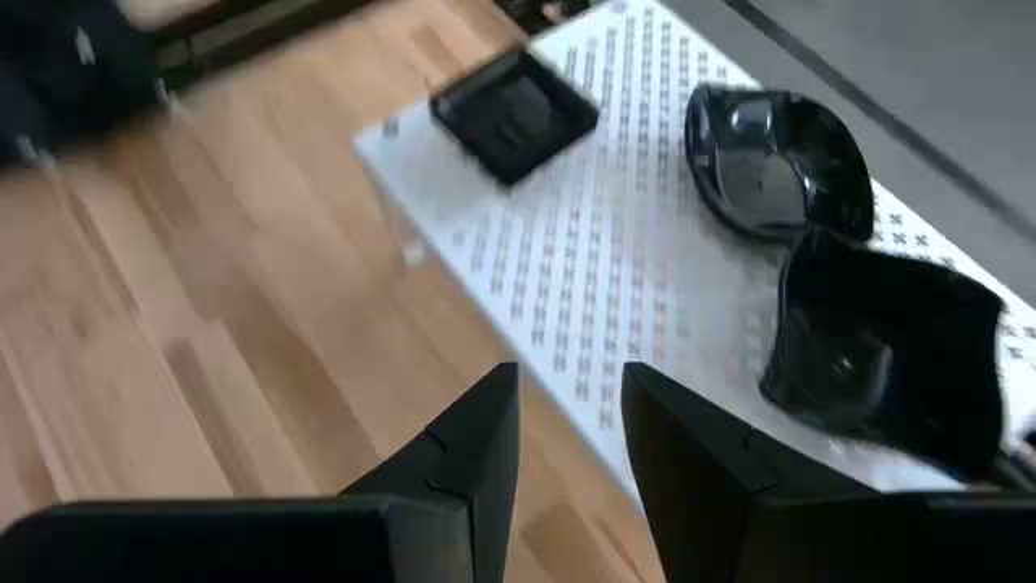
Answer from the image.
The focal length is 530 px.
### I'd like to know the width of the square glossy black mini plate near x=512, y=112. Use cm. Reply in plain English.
Around 6.3 centimetres across.

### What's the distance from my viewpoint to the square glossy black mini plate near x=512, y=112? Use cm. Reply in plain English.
Looks like 26.7 centimetres.

